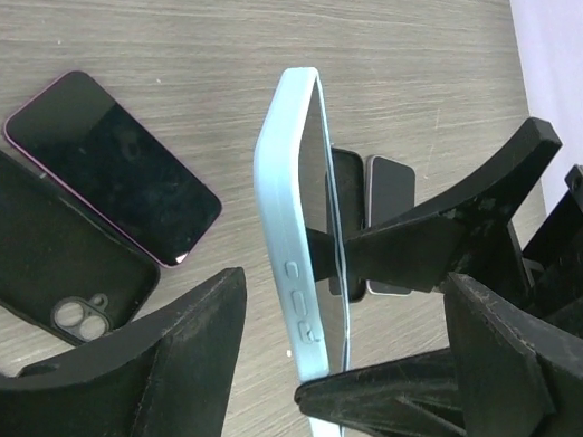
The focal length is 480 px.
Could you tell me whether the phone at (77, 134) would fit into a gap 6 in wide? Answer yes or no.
yes
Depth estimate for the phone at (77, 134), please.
roughly 13.0 in
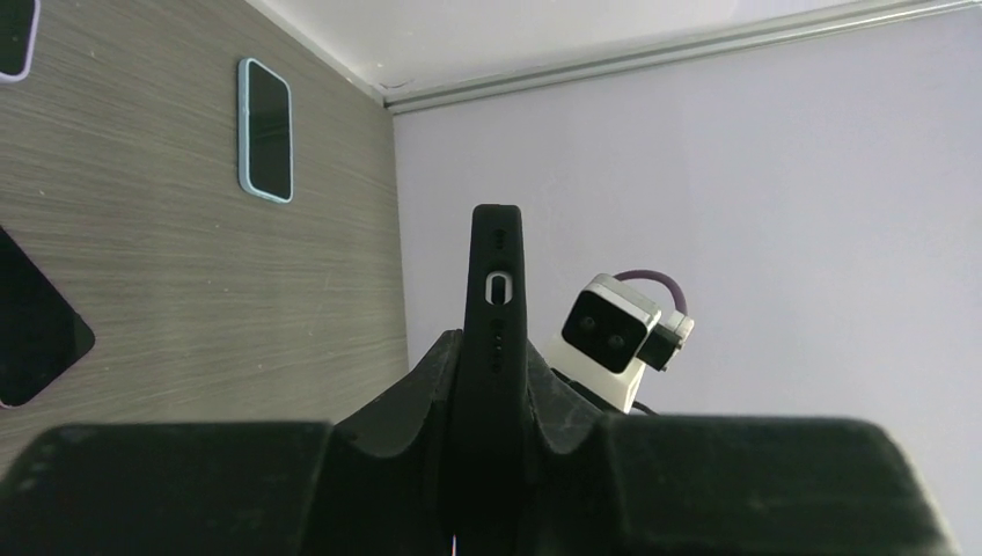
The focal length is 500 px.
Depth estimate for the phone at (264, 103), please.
roughly 22.4 in
